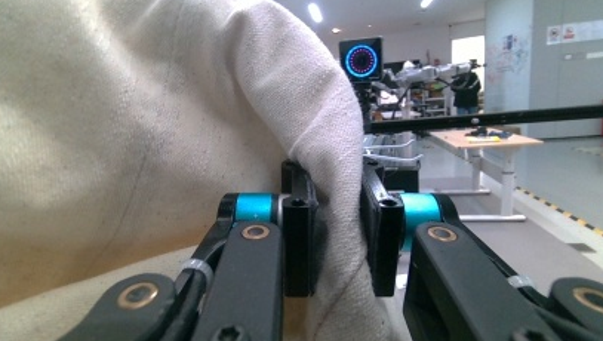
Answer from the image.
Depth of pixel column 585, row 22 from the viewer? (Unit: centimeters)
Roughly 522.5 cm.

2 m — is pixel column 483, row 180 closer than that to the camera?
No.

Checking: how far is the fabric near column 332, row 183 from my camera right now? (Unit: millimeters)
Roughly 92 mm.

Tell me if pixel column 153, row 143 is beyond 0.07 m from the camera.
Yes.

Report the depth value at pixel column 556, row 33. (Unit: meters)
Roughly 5.345 m.

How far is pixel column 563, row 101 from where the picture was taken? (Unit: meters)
Roughly 5.468 m.

